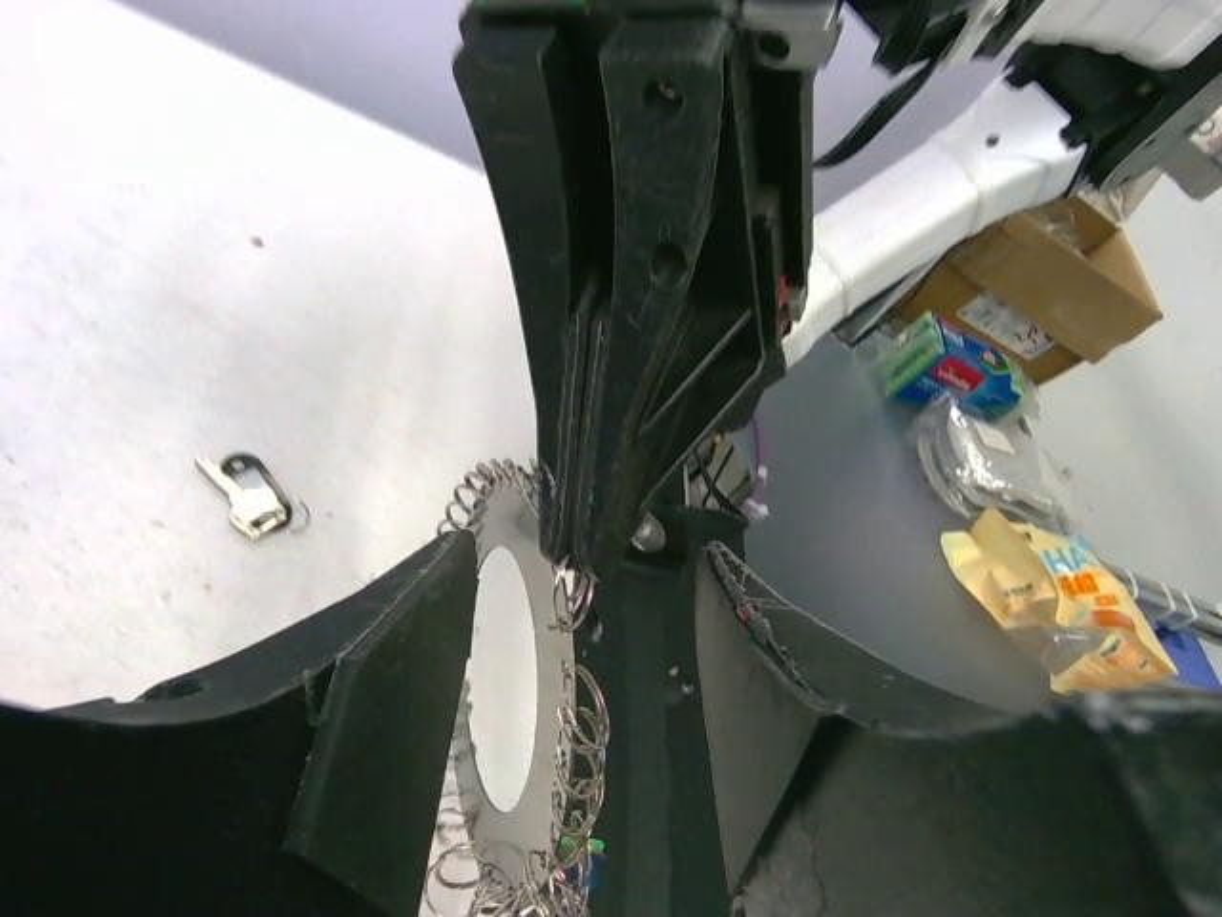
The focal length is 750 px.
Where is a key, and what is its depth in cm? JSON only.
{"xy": [256, 507], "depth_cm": 38.3}
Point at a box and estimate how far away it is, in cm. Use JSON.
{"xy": [930, 362], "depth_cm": 72.0}
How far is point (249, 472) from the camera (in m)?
0.393
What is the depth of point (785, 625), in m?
0.098
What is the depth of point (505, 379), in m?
0.523
